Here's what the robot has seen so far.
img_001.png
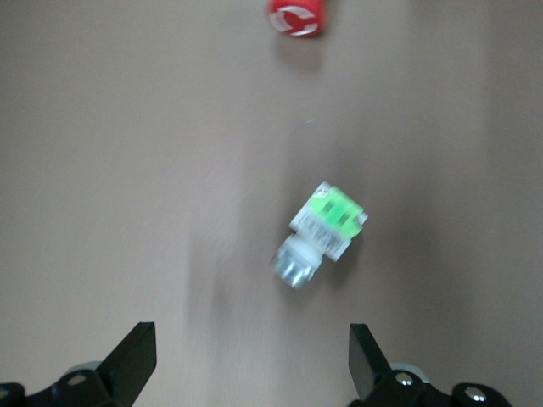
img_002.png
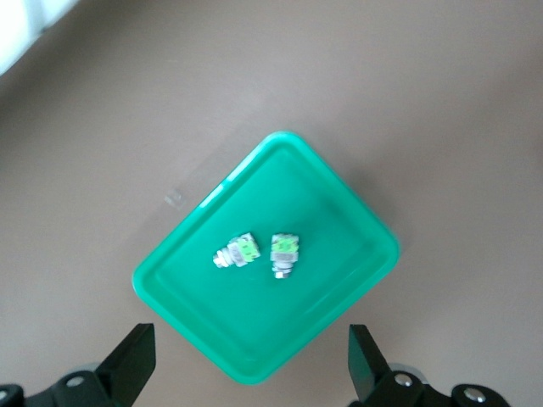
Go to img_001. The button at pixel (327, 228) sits 0.201 meters from the camera.
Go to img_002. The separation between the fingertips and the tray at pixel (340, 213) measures 0.344 meters.
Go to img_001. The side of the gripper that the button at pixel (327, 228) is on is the right.
